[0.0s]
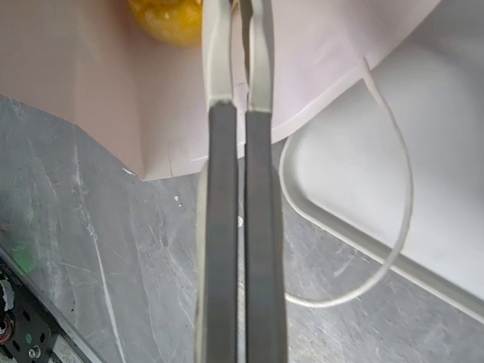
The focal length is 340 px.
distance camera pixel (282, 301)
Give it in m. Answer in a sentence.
I'd estimate 0.075 m.
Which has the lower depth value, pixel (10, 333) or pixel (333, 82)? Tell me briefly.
Pixel (333, 82).
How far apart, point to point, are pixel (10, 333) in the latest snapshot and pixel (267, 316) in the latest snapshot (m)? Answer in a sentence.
I get 0.439 m.
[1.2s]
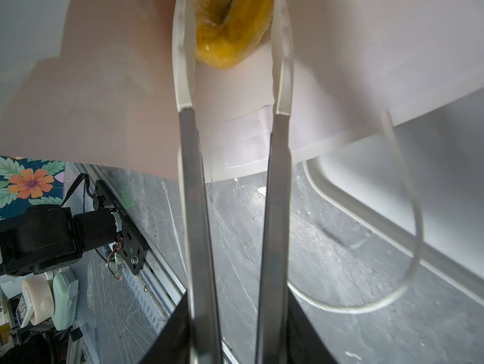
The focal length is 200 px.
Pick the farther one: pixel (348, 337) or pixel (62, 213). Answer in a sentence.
It's pixel (62, 213).
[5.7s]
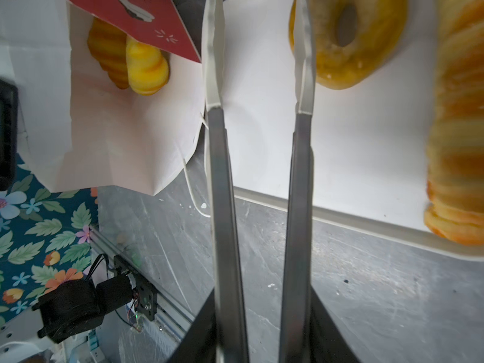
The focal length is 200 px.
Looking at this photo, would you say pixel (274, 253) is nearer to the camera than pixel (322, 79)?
No.
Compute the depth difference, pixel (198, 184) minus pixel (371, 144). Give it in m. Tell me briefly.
Estimated 0.168 m.
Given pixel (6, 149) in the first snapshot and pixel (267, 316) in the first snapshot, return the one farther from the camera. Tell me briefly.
Pixel (6, 149) in the first snapshot, by depth.
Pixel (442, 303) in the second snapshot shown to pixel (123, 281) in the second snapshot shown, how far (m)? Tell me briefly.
Just about 0.468 m.
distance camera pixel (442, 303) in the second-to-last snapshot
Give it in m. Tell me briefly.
Somewhere near 0.140 m.
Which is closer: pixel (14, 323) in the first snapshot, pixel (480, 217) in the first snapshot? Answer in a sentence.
Pixel (480, 217) in the first snapshot is the nearer one.
